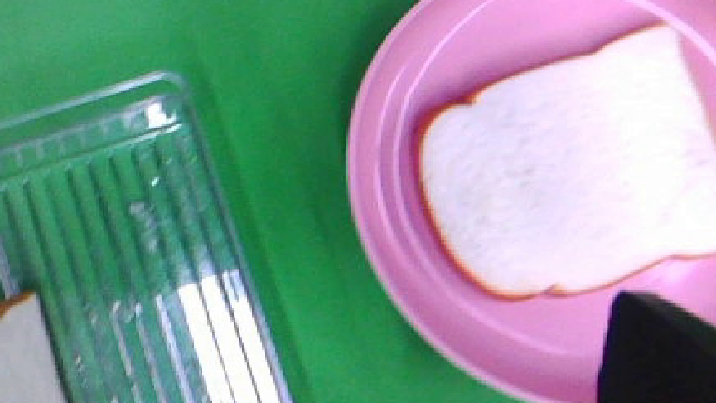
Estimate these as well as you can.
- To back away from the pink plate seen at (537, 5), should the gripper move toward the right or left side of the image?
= left
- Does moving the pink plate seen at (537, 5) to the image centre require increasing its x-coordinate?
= no
